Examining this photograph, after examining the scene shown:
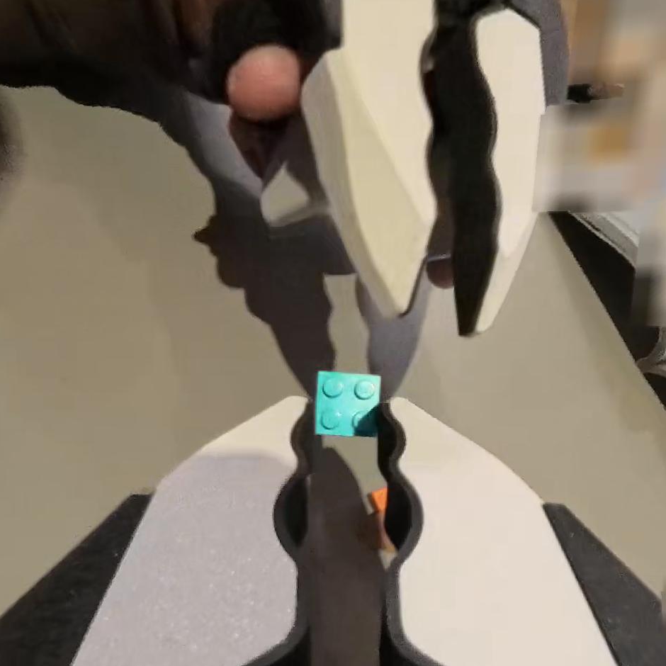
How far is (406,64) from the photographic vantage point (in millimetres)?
146

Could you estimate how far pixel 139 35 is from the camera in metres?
0.260

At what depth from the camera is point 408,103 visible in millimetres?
142

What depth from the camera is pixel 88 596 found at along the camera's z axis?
7.2 centimetres

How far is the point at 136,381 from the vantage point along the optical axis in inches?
8.70

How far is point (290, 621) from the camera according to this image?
0.068 m

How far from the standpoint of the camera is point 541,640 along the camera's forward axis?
0.065 m

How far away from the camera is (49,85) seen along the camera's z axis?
30.0 centimetres
